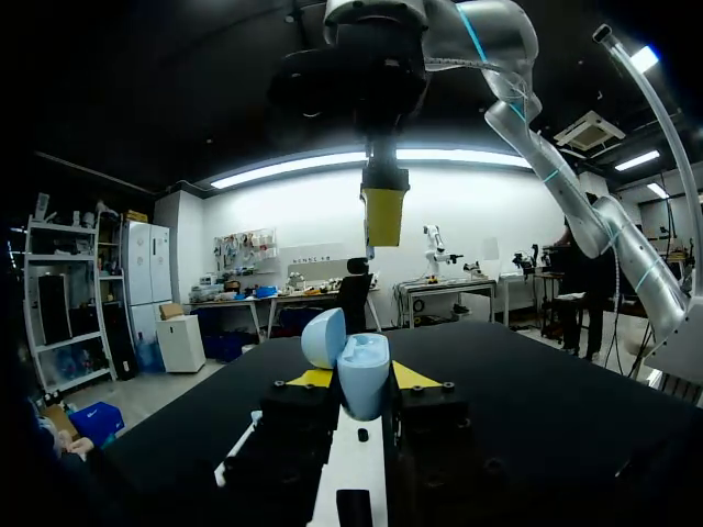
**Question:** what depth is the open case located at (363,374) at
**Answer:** 0.09 metres

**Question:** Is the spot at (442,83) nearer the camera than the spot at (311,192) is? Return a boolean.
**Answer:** True

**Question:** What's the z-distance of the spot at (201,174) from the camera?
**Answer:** 2.70 metres

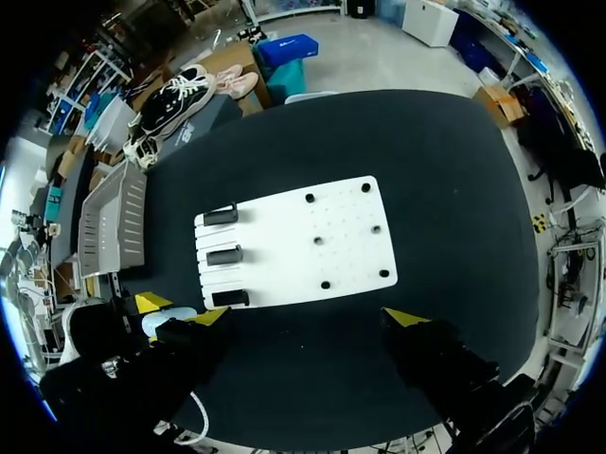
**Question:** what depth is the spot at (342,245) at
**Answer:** 0.27 metres

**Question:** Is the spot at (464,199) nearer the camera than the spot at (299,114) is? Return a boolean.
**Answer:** True

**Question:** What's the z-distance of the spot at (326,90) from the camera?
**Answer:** 1.13 metres

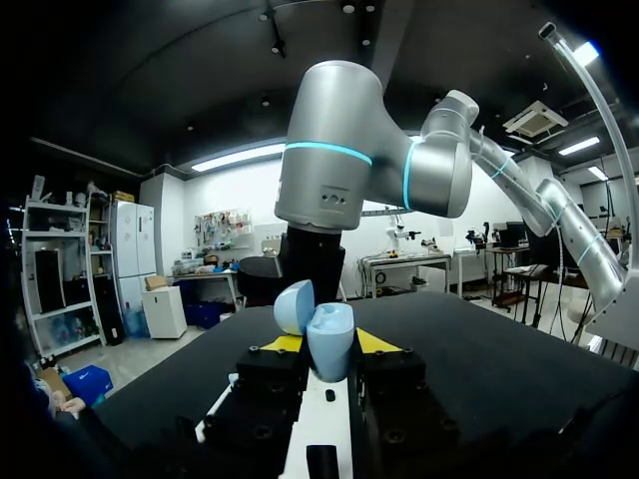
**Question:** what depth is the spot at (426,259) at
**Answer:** 2.20 metres

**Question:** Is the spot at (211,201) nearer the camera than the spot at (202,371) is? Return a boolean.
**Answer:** False

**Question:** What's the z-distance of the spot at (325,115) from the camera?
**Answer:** 0.17 metres

